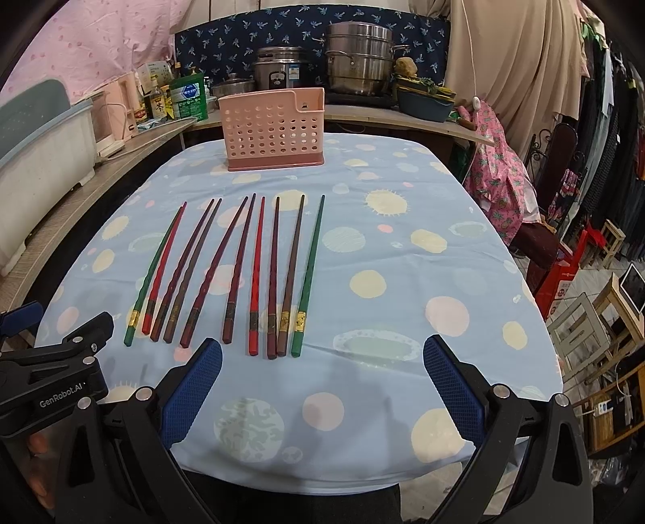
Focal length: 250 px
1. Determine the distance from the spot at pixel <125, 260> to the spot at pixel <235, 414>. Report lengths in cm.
Looks like 26.7 cm.
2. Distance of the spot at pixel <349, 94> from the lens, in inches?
The depth is 31.2 in.
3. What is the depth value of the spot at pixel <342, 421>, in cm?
Somewhere near 15.5 cm.
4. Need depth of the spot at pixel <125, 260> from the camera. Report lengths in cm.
It's 26.7 cm away.
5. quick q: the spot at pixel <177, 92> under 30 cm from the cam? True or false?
False.
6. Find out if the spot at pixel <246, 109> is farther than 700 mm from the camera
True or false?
False.
